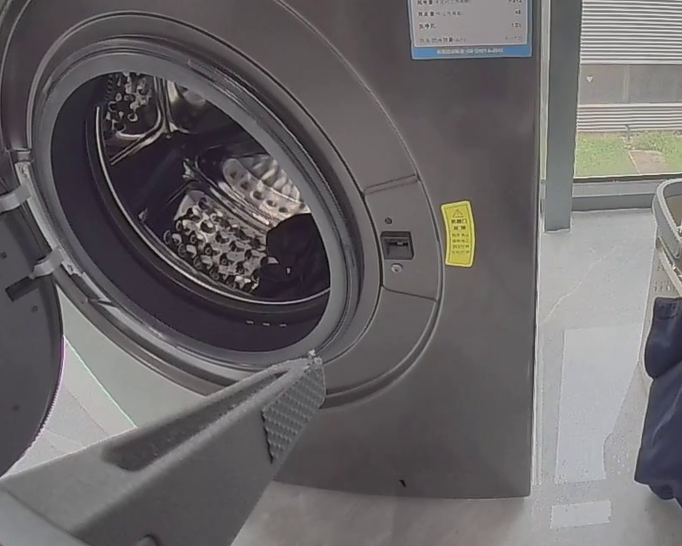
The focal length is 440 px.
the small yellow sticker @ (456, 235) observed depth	0.287 m
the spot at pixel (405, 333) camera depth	0.378 m
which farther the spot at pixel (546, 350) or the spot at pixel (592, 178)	The spot at pixel (592, 178)
